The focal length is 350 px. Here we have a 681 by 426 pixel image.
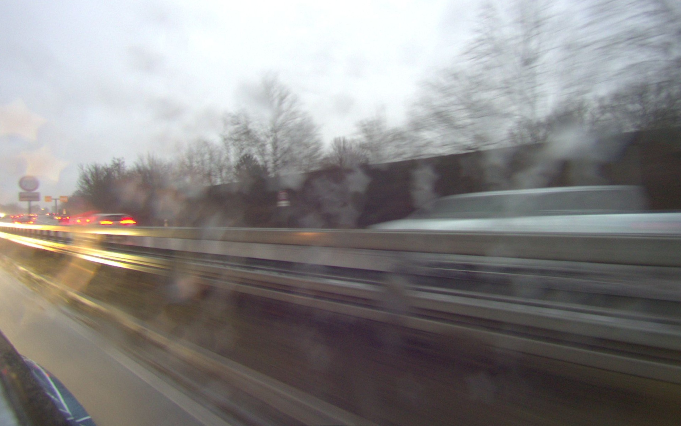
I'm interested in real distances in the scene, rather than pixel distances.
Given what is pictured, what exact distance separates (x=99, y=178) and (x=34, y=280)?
82470mm

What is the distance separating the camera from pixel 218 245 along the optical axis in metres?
5.28

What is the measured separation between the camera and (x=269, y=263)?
403 inches

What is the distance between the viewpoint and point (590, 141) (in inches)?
770

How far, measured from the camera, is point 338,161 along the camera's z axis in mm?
27140

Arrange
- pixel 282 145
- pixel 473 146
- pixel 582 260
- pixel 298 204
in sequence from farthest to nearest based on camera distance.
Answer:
pixel 282 145
pixel 298 204
pixel 473 146
pixel 582 260

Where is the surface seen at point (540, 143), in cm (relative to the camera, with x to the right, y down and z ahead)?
(1200, -387, 2068)

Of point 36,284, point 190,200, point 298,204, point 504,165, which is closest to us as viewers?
point 36,284

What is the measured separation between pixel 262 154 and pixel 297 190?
609 centimetres

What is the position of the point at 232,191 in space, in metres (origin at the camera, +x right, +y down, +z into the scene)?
(-12.08, -2.35, 41.52)

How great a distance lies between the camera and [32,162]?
53.7 feet

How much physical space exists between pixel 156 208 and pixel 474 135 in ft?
143

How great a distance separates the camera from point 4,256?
1432cm

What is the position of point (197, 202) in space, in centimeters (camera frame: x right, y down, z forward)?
(-1901, -125, 4870)

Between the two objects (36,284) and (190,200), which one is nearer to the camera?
(36,284)

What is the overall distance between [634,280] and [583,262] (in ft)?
0.94

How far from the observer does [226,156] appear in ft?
149

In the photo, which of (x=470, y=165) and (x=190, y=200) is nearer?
(x=470, y=165)

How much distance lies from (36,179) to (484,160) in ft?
77.3

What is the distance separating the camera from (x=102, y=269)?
9.29 meters

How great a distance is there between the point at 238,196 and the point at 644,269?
1520 inches

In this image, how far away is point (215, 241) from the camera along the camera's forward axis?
522 cm
